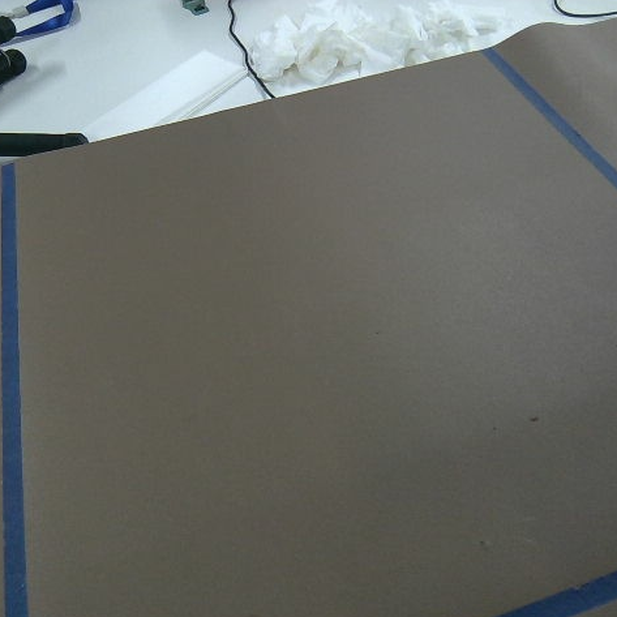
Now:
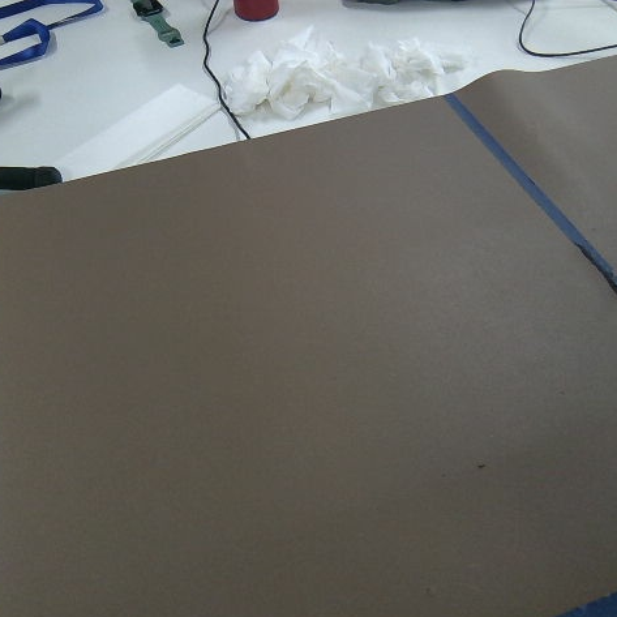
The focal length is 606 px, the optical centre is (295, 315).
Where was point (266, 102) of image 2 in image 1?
[294, 66]
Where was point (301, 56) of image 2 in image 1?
[330, 19]
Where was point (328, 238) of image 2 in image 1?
[366, 193]
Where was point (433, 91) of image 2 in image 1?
[467, 51]
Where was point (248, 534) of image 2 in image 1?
[293, 486]
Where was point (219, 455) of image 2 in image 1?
[261, 409]
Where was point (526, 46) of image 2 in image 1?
[561, 6]
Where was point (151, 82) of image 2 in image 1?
[177, 50]
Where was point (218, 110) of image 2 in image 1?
[245, 75]
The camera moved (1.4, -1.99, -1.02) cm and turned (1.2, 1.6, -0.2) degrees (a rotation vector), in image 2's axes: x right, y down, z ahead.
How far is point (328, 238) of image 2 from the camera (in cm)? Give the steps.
Match in image 1: (366, 193)
Lens distortion: small
Without the rotation = (366, 193) rotated by (-1.2, -1.6, 0.2) degrees = (349, 207)
Parallax in y = 207 − 238 = -31 px
Pixels from centre = 207 − 315 = -108 px
Depth = (focal length × move down − pixels from centre × move ahead) ÷ parallax = (606 × (-1.99) − (-108) × (-1.02)) ÷ (-31) = (-1205.94 − 110.16) ÷ (-31) = -1316.1 ÷ (-31) = 42.5 cm
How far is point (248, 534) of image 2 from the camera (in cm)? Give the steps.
Match in image 1: (293, 486)
Lens distortion: small
Without the rotation = (293, 486) rotated by (-1.2, -1.6, 0.2) degrees = (275, 500)
Parallax in y = 500 − 534 = -34 px
Pixels from centre = 500 − 315 = 185 px
Depth = (focal length × move down − pixels from centre × move ahead) ÷ parallax = (606 × (-1.99) − 185 × (-1.02)) ÷ (-34) = (-1205.94 − (-188.7)) ÷ (-34) = -1017.24 ÷ (-34) = 29.9 cm
